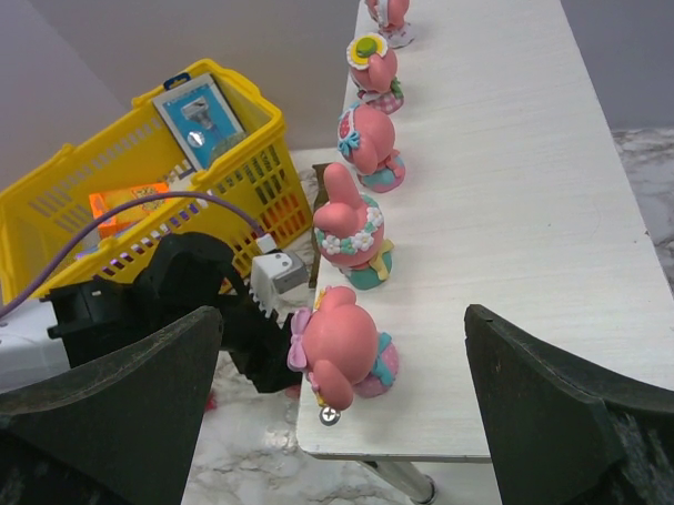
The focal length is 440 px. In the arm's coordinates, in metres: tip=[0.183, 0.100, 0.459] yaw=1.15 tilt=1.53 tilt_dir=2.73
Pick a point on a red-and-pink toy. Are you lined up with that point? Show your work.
Red-and-pink toy: pixel (346, 357)
Where the gripper would land if lowered straight down: (405, 411)
Error right in the picture ≈ -0.015 m
Error up in the picture ≈ 0.010 m
Picture right, in the arm's axes = (cos(yaw), sin(yaw)) = (cos(1.15), sin(1.15)) = (0.408, 0.913)
Picture up, in the arm's axes = (-sin(yaw), cos(yaw)) = (-0.913, 0.408)
Move = error right × picture right + error up × picture up = -0.015 × (0.408, 0.913) + 0.010 × (-0.913, 0.408) = (-0.015, -0.010) m
Goal = tip + move = (0.183, 0.100) + (-0.015, -0.010) = (0.168, 0.090) m
Distance to move = √((-0.015)² + (-0.010)²) = 0.018 m
Lined up (within 0.02 m)? 0.018 < 0.02, so yes
